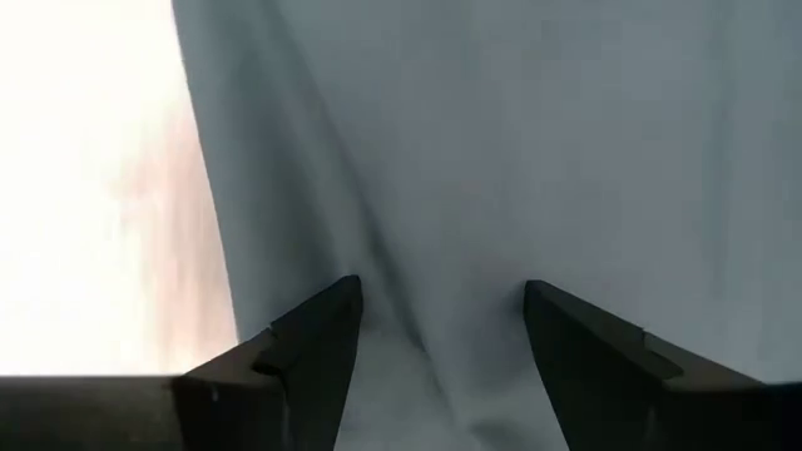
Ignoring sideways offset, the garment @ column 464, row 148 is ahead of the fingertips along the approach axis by 13 millimeters.
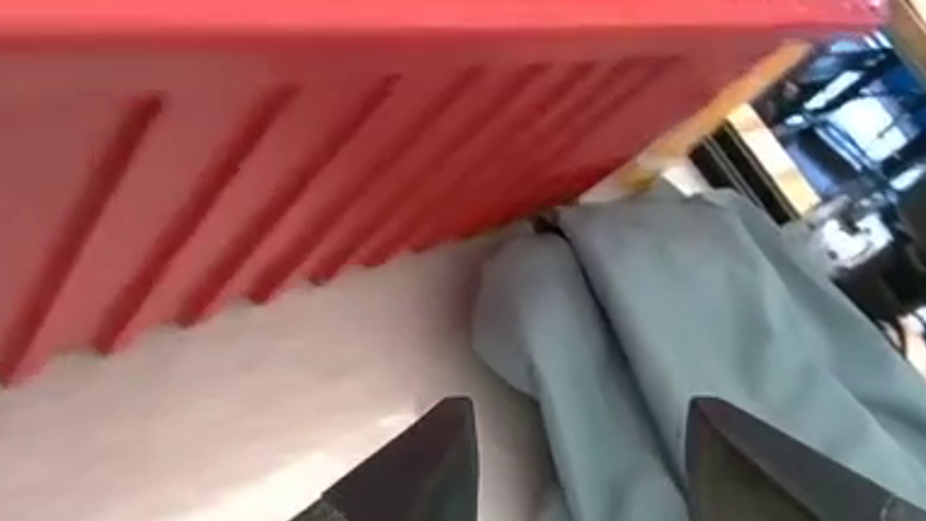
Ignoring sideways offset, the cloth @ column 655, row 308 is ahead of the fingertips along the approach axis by 259 millimeters.
